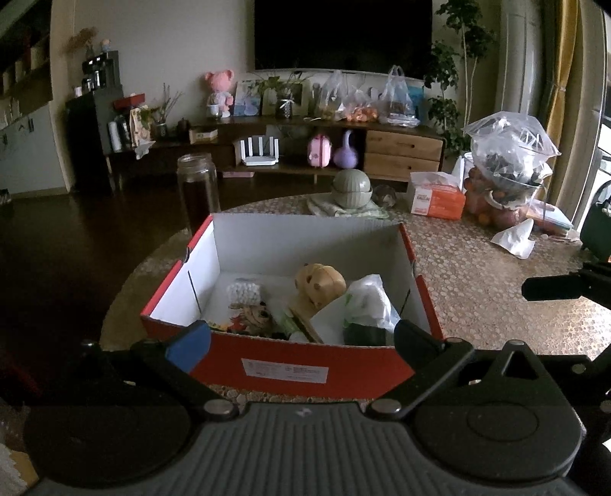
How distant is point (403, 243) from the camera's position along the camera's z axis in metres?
0.358

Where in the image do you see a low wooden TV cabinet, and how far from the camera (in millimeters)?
(401, 153), 1635 millimeters

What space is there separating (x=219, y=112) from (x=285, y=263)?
178.6 cm

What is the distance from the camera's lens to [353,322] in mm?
252

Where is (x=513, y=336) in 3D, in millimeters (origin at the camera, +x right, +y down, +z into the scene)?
(320, 124, 338)

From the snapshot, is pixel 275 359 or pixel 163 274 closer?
pixel 275 359

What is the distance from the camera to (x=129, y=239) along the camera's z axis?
1494 millimetres

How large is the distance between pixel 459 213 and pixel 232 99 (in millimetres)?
1819

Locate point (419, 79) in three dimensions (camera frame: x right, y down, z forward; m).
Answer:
(0.763, -1.161, 1.528)

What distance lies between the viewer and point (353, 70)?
5.195ft

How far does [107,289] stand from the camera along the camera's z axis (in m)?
1.164

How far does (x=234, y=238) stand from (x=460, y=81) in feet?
6.213

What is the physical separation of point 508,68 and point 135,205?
276.7cm

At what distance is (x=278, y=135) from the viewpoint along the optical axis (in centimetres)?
191.8

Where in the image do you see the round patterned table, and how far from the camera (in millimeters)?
(476, 275), 458 millimeters

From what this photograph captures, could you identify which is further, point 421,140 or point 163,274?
point 421,140

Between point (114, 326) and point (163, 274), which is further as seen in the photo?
point (163, 274)

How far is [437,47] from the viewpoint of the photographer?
4.212 ft

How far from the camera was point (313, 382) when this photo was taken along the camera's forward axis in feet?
0.863
